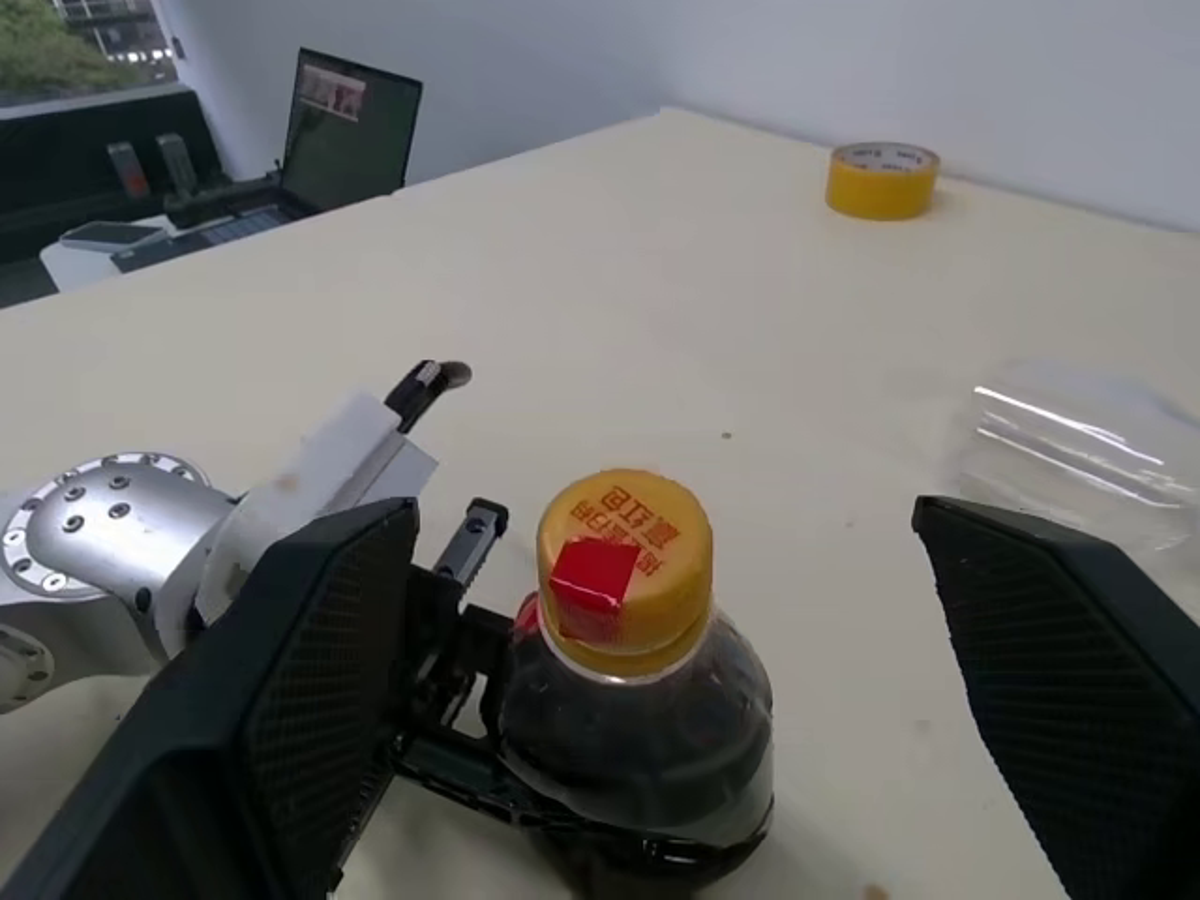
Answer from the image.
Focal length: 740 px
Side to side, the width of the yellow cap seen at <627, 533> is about 1.1 inches.
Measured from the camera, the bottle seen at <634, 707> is 5.5 inches away.
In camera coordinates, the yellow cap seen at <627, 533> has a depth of 5.0 inches.
